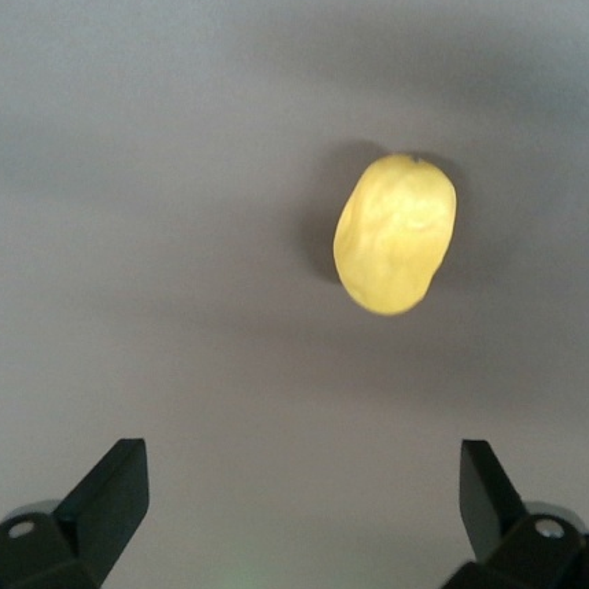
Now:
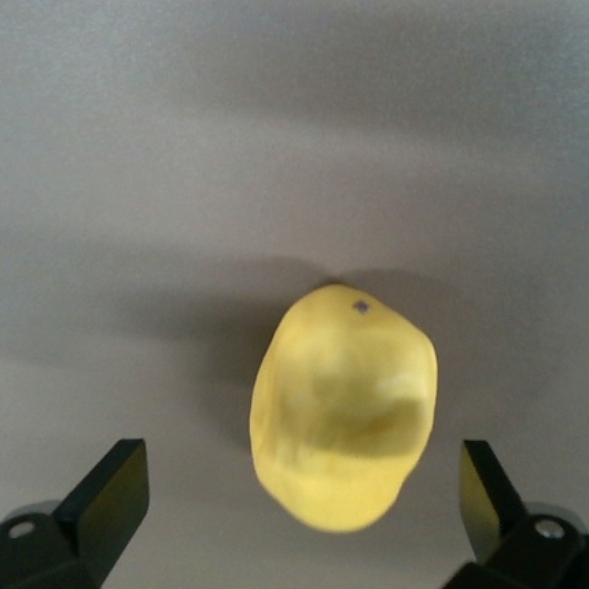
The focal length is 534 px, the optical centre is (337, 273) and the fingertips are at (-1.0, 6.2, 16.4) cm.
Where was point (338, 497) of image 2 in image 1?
[391, 281]
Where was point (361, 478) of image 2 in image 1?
[406, 267]
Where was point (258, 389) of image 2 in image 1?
[342, 220]
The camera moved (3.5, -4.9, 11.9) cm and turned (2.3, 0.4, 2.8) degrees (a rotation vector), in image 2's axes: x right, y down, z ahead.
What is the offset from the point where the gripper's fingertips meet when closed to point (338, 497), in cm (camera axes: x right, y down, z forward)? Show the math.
Same point in image 1: (391, 281)
Lens distortion: small
With the camera's turn undone = (391, 281) rotated by (-2.3, -0.4, -2.8) degrees = (388, 300)
Parallax in y = 300 − 497 = -197 px
Pixels from centre = 300 − 273 = 27 px
Depth = (focal length × move down − pixels from centre × move ahead) ÷ parallax = (534 × (-4.9) − 27 × 11.9) ÷ (-197) = (-2616.6 − 321.3) ÷ (-197) = -2937.9 ÷ (-197) = 14.9 cm
Right of the camera = (x − centre x) × depth ÷ focal length = (338 − 337) × 14.9 ÷ 534 = 0.0 cm
Down from the camera = (y − centre y) × depth ÷ focal length = (497 − 273) × 14.9 ÷ 534 = 6.3 cm
From the fingertips = (right, down, depth) − fingertips = (0.0, 6.3, 14.9) − (-1.0, 6.2, 16.4) = (1.0, 0.1, -1.5) cm
Between the fingers? yes
